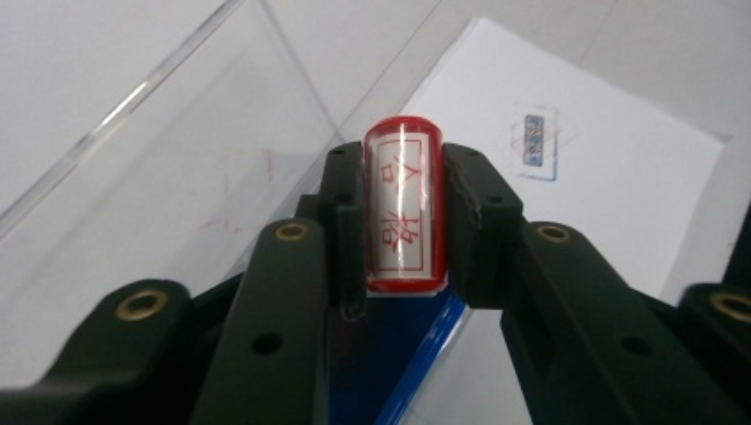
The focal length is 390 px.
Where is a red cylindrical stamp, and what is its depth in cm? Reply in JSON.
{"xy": [404, 216], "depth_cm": 10.2}
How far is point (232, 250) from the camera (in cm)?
18.4
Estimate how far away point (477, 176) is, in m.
0.095
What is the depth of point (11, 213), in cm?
18.7
